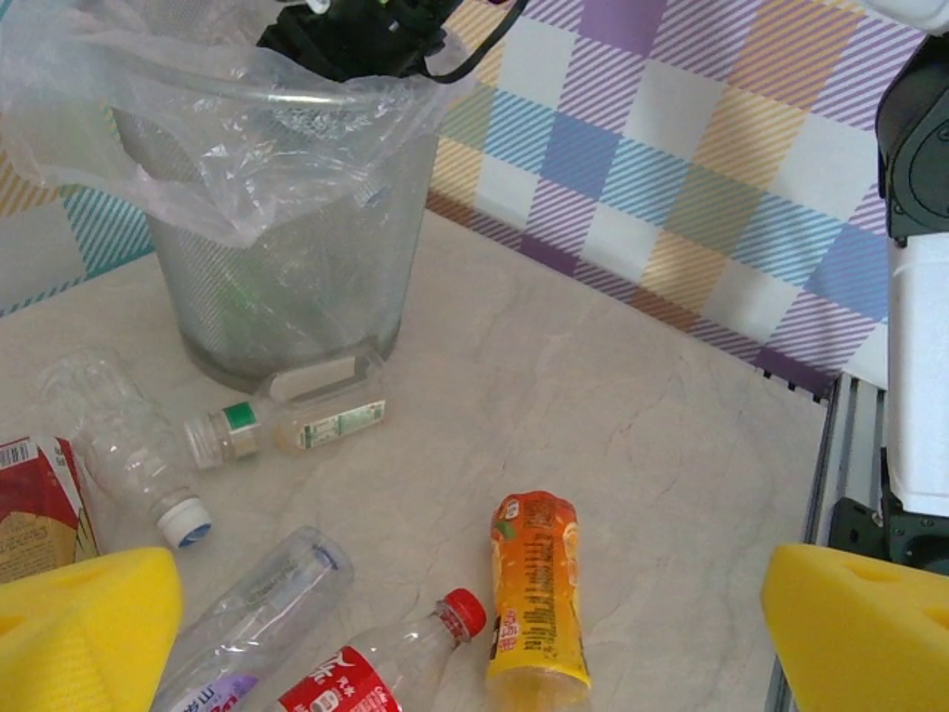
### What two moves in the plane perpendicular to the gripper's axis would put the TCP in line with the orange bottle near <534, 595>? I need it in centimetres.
Shift 4.3 cm to the right and 22.1 cm down.

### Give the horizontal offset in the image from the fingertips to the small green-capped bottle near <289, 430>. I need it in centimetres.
It's 13.9 cm to the left.

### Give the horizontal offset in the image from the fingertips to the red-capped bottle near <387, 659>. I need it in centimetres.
It's 4.4 cm to the left.

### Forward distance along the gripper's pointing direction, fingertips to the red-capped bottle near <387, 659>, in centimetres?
15.0 cm from the fingertips.

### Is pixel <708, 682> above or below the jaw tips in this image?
In the image, pixel <708, 682> is below the jaw tips.

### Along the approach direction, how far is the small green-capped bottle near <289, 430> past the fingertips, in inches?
About 12.6 in, forward only.

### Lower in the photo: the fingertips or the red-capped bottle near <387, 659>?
In the photo, the red-capped bottle near <387, 659> appears lower than the fingertips.

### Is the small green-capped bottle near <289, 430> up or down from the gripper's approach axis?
Move down.

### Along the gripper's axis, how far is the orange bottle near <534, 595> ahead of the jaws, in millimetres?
193 mm or so.

